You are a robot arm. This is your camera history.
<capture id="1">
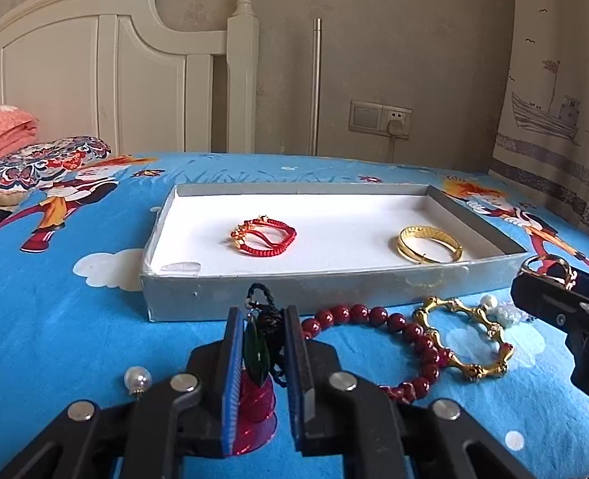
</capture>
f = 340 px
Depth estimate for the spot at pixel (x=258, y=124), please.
36.5 in
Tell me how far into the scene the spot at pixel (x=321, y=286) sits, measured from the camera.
7.7 in
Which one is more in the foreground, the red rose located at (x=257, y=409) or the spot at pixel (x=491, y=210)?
The red rose located at (x=257, y=409)
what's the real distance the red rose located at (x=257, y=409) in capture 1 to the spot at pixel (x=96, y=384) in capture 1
3.4 in
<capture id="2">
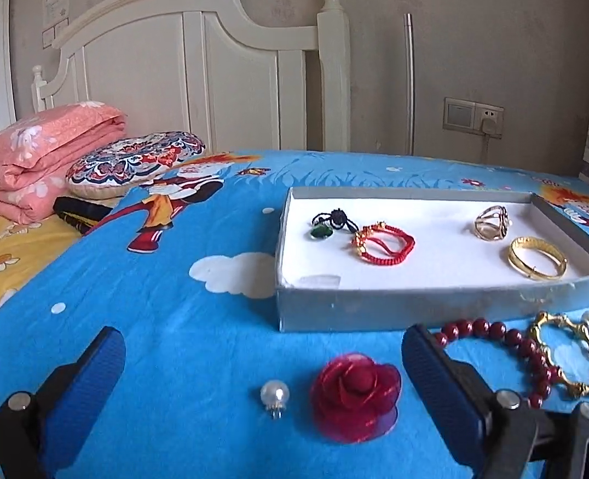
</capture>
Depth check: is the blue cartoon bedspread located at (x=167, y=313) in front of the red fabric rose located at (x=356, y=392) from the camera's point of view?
No
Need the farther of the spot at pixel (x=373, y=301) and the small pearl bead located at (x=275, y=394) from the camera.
The spot at pixel (x=373, y=301)
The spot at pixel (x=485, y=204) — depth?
13.1 in
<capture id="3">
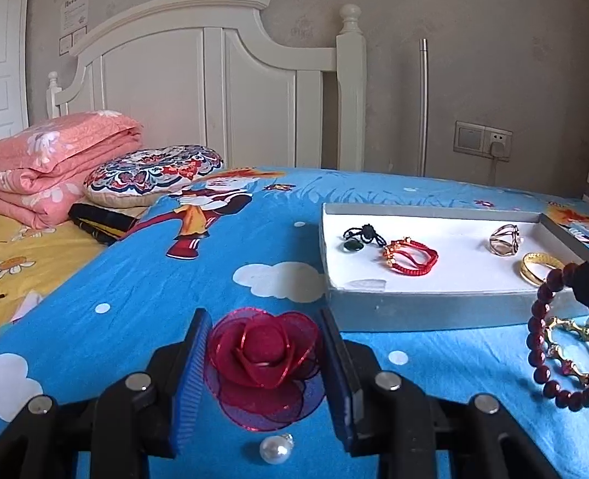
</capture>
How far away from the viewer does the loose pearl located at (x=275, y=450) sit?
5.1 in
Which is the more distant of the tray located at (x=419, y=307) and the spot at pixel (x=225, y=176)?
The spot at pixel (x=225, y=176)
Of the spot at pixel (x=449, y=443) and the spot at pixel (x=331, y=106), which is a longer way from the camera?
The spot at pixel (x=331, y=106)
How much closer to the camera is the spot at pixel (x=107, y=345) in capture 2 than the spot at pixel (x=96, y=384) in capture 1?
1.8 in
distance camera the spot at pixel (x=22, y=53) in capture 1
32.2 in
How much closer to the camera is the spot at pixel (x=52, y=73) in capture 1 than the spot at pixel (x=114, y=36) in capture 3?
7.8 in
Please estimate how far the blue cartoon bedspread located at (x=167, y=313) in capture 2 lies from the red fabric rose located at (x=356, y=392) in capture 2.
5.4 in
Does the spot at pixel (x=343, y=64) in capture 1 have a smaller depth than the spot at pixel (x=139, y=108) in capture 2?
Yes
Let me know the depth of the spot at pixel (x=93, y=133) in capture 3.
37.8 in
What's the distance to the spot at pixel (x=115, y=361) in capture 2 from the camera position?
3.8 in
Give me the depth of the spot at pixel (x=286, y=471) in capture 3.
5.0 in
